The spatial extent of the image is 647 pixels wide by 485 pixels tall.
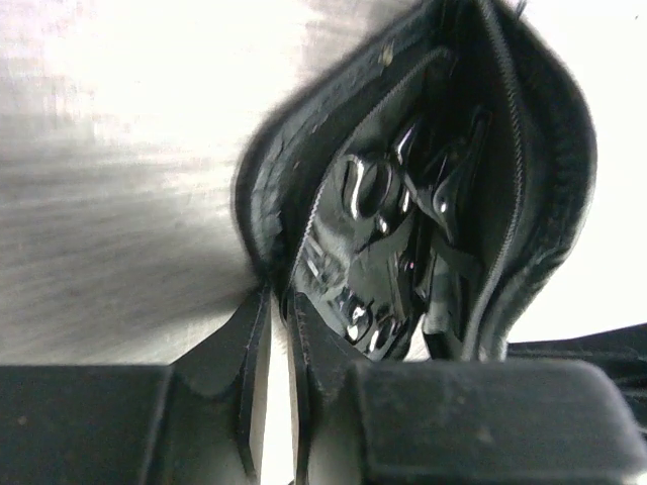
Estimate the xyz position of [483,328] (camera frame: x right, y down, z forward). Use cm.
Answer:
(5.7, 3.1, 16.1)

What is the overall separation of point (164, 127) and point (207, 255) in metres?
0.040

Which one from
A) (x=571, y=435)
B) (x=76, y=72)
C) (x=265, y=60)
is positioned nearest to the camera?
(x=571, y=435)

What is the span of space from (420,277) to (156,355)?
4.19 inches

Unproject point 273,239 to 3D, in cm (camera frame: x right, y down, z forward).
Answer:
(-1.6, -0.1, 13.4)

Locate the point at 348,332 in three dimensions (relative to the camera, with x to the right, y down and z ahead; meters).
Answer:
(0.009, 0.036, 0.177)

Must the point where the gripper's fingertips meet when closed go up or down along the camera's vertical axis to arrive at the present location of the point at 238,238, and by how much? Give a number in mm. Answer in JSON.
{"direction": "up", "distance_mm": 20}

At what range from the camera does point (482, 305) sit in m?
0.157

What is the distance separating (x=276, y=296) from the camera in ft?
0.482

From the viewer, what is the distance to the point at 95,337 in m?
0.101

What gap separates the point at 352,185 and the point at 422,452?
116 millimetres

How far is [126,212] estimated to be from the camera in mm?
92

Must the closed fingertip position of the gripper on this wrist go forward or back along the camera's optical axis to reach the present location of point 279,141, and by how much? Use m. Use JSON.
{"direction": "back", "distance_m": 0.030}

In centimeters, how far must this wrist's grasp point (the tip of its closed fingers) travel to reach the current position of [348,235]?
3.3

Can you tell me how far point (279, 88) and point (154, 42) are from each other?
3.8cm

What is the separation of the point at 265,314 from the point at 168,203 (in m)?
0.051

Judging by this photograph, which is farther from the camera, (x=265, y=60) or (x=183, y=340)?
(x=183, y=340)

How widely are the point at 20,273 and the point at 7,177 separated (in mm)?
20

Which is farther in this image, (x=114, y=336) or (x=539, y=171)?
(x=539, y=171)

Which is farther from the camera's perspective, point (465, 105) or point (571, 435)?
point (465, 105)

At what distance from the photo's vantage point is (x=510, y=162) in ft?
0.460

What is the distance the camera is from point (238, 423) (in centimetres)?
7.3

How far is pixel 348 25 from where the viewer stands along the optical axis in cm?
12.1

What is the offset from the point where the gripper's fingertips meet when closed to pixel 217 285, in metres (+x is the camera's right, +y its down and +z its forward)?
(-0.015, -0.006, -0.019)

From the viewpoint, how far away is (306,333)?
0.328 ft

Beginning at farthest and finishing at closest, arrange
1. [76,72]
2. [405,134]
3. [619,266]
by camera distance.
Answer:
[619,266], [405,134], [76,72]

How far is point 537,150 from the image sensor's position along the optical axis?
137 mm
